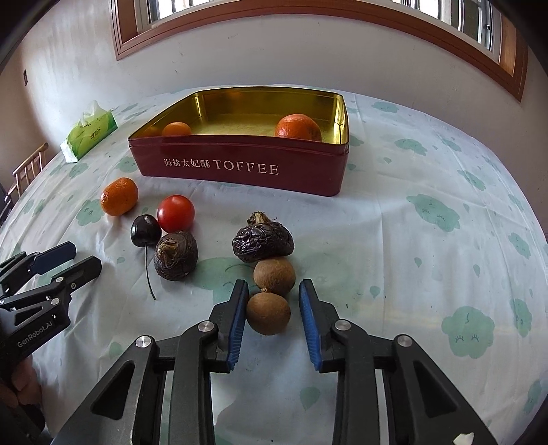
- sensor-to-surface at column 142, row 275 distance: 13.5cm
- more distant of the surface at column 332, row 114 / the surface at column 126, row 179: The surface at column 332, row 114
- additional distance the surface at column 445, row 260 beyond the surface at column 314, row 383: 4.1cm
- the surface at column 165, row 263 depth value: 12.3cm
